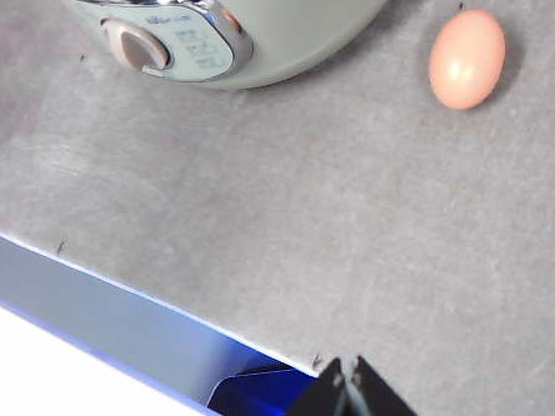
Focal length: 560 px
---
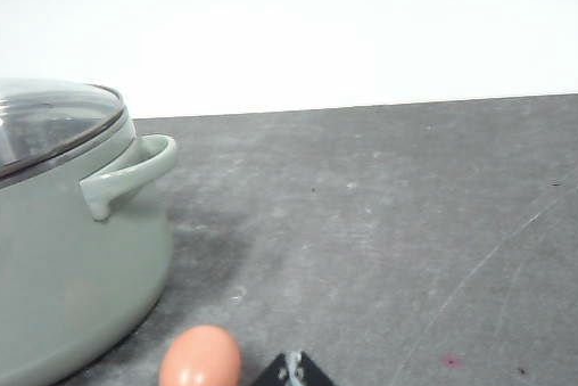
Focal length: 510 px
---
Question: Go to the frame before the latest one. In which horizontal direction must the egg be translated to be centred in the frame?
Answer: Left

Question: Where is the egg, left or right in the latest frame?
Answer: Left

